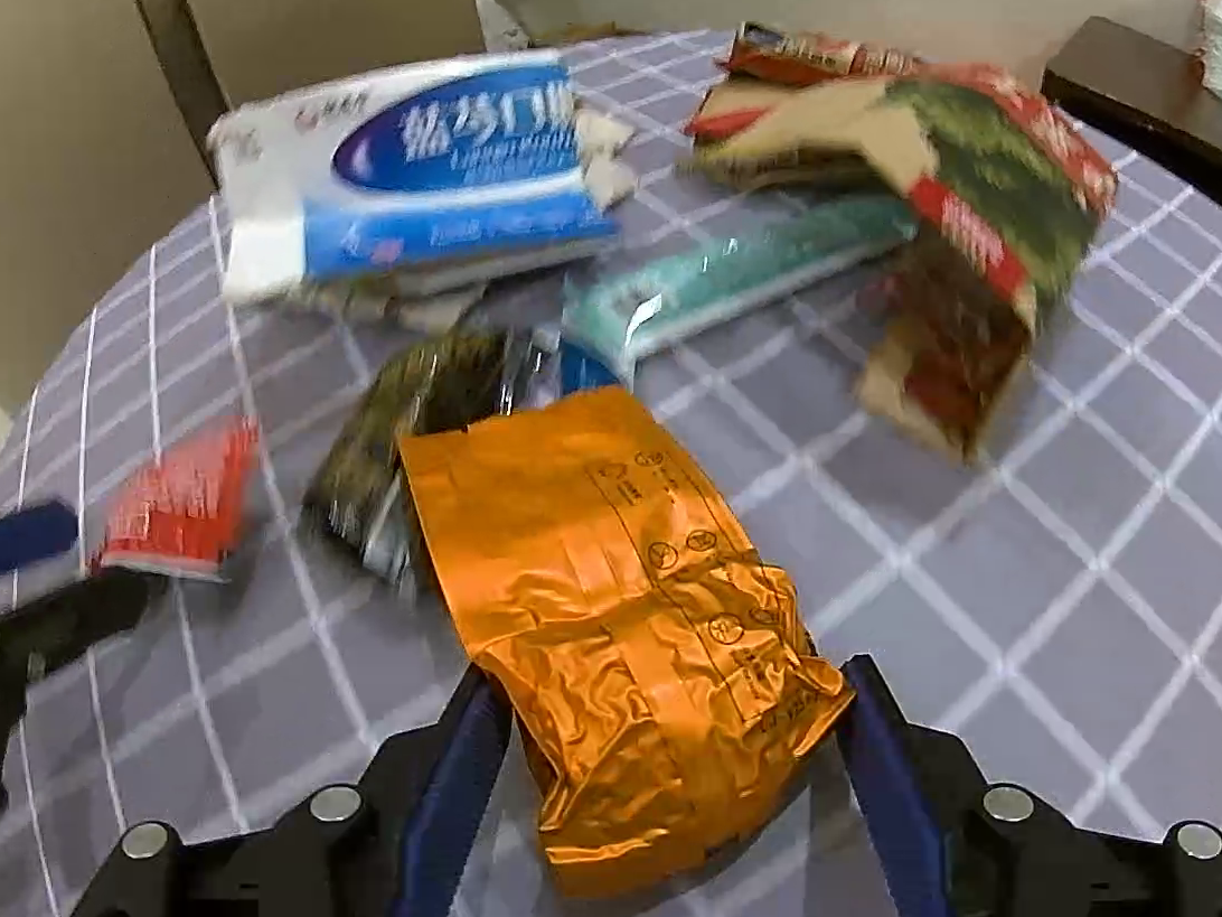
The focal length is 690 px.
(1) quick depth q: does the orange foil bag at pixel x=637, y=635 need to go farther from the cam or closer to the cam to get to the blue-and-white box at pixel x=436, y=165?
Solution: Farther.
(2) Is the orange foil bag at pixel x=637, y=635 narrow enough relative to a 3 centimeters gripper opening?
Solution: Nope.
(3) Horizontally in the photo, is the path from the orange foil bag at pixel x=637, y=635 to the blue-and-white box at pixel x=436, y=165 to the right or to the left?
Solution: Left.
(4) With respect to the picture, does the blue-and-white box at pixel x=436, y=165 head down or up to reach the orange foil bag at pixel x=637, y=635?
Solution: Down.
